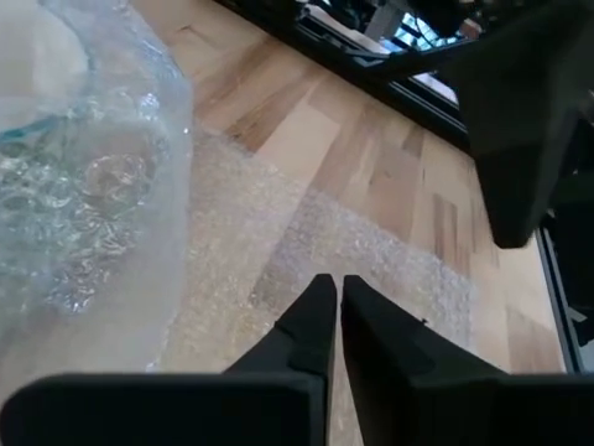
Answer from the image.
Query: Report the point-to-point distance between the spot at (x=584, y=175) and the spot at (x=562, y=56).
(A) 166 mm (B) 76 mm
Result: (B) 76 mm
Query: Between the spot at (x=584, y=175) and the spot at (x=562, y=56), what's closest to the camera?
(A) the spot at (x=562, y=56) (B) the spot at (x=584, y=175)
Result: (A) the spot at (x=562, y=56)
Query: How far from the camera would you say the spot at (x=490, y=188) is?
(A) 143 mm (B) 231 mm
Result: (A) 143 mm
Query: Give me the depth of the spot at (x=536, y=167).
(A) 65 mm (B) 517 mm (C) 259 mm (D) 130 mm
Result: (D) 130 mm
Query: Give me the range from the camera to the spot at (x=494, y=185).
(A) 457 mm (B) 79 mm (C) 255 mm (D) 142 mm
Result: (D) 142 mm
